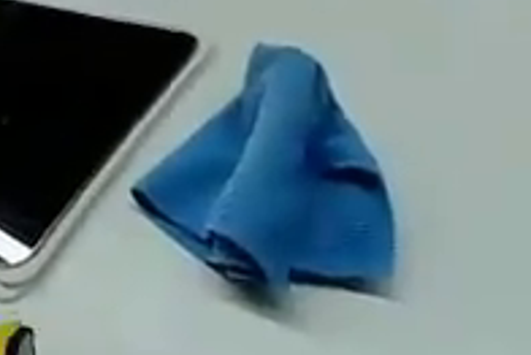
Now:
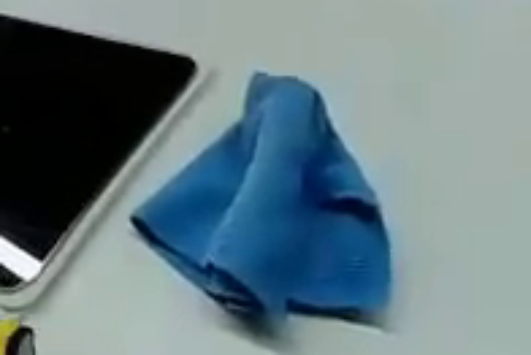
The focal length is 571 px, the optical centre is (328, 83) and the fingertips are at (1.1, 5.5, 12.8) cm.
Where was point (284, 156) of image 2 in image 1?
[286, 127]
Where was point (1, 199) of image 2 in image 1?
out of view
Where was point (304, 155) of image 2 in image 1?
[306, 127]
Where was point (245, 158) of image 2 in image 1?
[245, 130]
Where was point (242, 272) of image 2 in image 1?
[244, 239]
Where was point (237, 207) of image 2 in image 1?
[238, 177]
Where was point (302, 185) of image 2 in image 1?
[304, 156]
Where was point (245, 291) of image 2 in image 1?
[247, 258]
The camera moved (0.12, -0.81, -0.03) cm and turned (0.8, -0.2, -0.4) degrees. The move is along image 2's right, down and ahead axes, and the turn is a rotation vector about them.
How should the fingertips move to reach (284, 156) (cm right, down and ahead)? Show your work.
In image 1: (286, 127)
Lens distortion: small
With the camera's turn undone = (286, 127) rotated by (-0.8, 0.2, 0.4) degrees = (288, 135)
Disparity in y = 135 - 156 = -21 px
Pixels from centre = 135 - 83 = 52 px
Depth = (focal length · move down - pixels from centre · move ahead) / disparity = (571 · (-0.81) - 52 · (-0.03)) / (-21) = (-462.51 - (-1.56)) / (-21) = -460.95 / (-21) = 21.9 cm
Right of the camera = (x - centre x) · depth / focal length = (284 - 328) · 21.9 / 571 = -1.7 cm
Down from the camera = (y - centre y) · depth / focal length = (156 - 83) · 21.9 / 571 = 2.8 cm
From the fingertips = (right, down, depth) - fingertips = (-1.7, 2.8, 21.9) - (1.1, 5.5, 12.8) = (-2.8, -2.7, 9.1) cm
If I closed now, would that point be between the fingertips? no
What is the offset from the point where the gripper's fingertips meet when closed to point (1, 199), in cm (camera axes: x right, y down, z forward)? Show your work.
In image 1: out of view, so can't triangulate
Depth ≈ 23.1 cm
Right of the camera ≈ -15.2 cm
Down from the camera ≈ 5.4 cm
From the fingertips = (right, down, depth) - fingertips = (-15.2, 5.4, 23.1) - (1.1, 5.5, 12.8) = (-16.3, -0.1, 10.3) cm
If I closed now, would that point be between the fingertips? no
